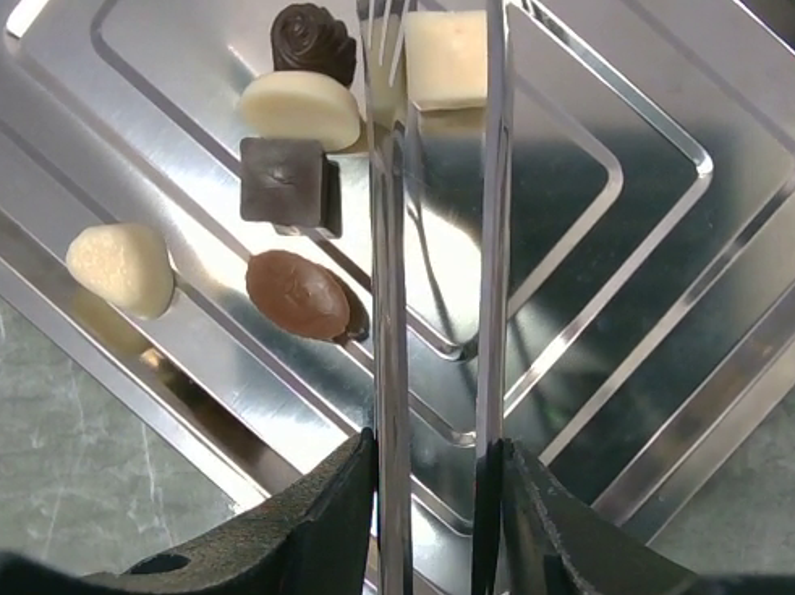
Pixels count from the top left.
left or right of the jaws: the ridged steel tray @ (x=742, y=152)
right

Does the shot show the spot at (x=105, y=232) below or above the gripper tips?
above

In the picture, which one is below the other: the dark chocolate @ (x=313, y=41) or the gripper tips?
the gripper tips

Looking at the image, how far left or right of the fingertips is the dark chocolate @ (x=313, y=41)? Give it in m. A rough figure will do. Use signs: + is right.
-0.04

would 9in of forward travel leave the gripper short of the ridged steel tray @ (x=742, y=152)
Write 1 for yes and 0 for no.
0

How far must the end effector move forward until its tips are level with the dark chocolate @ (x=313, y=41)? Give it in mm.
127

